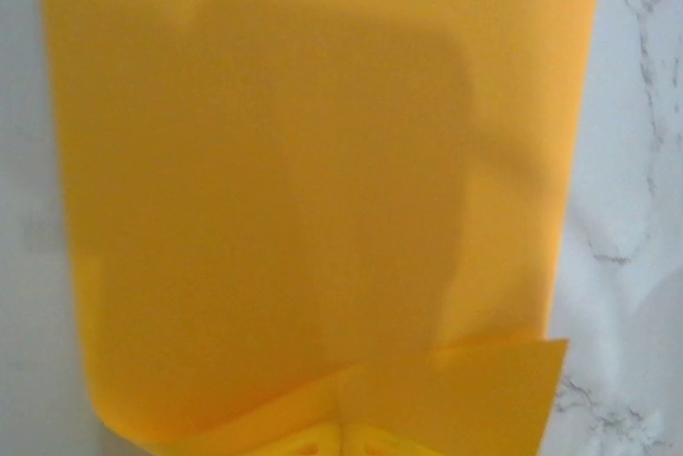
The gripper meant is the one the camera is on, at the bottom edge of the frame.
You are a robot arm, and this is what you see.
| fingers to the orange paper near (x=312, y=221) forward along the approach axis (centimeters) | 0.8 |
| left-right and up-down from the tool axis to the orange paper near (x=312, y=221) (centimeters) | 0.5 to the left, 4.3 up |
